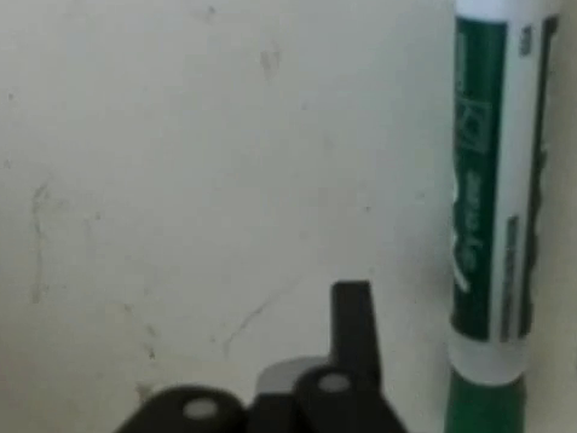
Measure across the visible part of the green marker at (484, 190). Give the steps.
True size ≈ 1.7 cm
Edges: (453, 188), (541, 195)
Apparent size = sqrt((541 - 453)^2 + (195 - 188)^2) = 88 px
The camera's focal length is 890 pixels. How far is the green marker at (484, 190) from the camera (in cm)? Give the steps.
Depth = focal length * true size / apparent size = 890 * 1.7 / 88 = 17.2 cm
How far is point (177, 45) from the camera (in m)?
0.165
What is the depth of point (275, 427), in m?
0.123
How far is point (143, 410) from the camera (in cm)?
11.9
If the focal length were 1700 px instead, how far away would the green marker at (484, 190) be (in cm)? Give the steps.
Depth = focal length * true size / apparent size = 1700 * 1.7 / 88 = 32.8 cm
